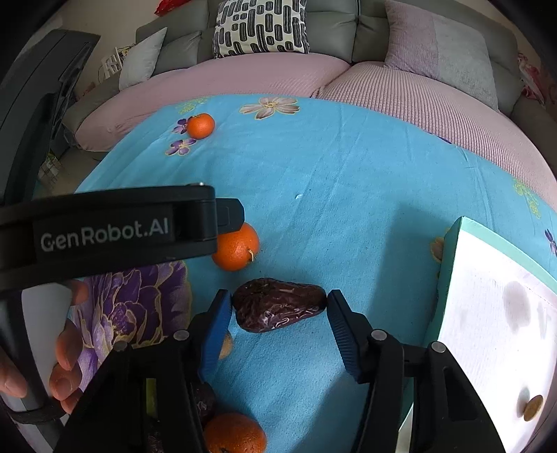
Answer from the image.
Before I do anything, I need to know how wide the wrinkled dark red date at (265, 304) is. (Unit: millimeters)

28mm.

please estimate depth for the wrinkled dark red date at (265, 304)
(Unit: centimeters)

11.1cm.

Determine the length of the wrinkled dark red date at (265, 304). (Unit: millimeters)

52mm.

